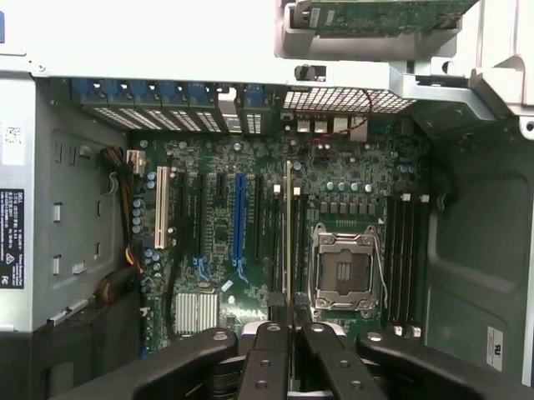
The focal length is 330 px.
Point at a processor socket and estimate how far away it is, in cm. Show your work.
Pixel: (344, 266)
Edge pixels: (342, 309), (346, 233)
Size in pixels = √((346 - 342)² + (309 - 233)²) = 76 px
Actual size ≈ 8.2 cm
Distance from the camera = focal length · actual size / size in pixels = 330 · 8.2 / 76 = 35.6 cm
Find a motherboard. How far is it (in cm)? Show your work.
Pixel: (245, 218)
Edge pixels: (138, 242), (404, 226)
Size in pixels = √((404 - 138)² + (242 - 226)²) = 266 px
Actual size ≈ 28.8 cm
Distance from the camera = focal length · actual size / size in pixels = 330 · 28.8 / 266 = 35.7 cm
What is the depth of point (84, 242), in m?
0.27
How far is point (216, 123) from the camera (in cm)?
30.3
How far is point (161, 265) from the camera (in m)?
0.36
